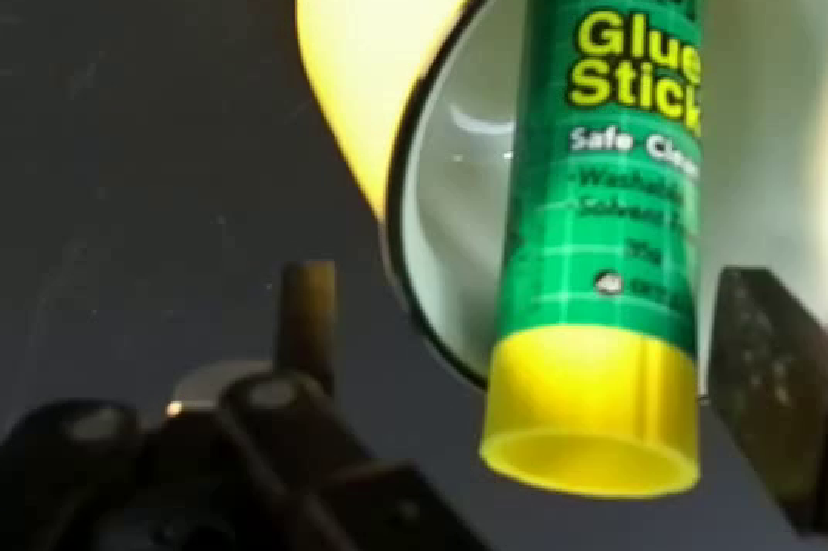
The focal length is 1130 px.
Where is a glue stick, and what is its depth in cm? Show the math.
Location: (592, 374)
Edge pixels: (510, 186), (699, 189)
Size in pixels = sqrt((699 - 510)^2 + (189 - 186)^2) = 189 px
Actual size ≈ 2.7 cm
Distance from the camera = focal length * actual size / size in pixels = 1130 * 2.7 / 189 = 16.1 cm
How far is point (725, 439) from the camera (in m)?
0.32
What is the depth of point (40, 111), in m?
0.22
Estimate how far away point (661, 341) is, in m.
0.15
